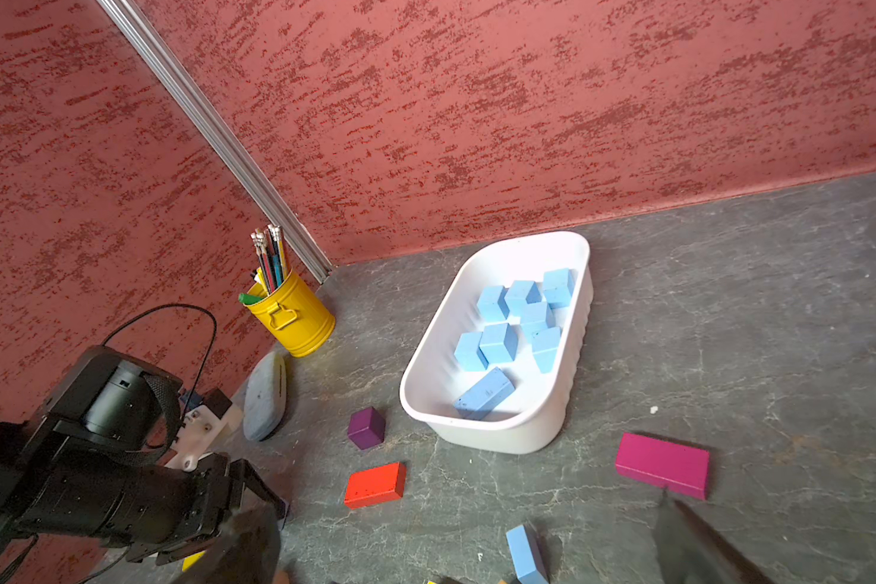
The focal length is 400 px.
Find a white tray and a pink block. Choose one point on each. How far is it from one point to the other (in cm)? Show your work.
White tray: pixel (519, 427), depth: about 32.6 cm
Pink block: pixel (657, 462), depth: about 29.5 cm
Gap in the image plane: about 9.9 cm
Depth gap = 32.6 - 29.5 = 3.1 cm
Straight-line distance = sqrt(gap in the image plane^2 + depth gap^2) = sqrt(9.9^2 + 3.1^2) = 10.4 cm
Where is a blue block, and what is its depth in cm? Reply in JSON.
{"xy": [523, 541], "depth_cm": 28.5}
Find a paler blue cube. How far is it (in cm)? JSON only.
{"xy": [558, 278], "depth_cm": 46.4}
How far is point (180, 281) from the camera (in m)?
0.703
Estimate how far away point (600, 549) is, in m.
0.286
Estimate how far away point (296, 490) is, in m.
0.461
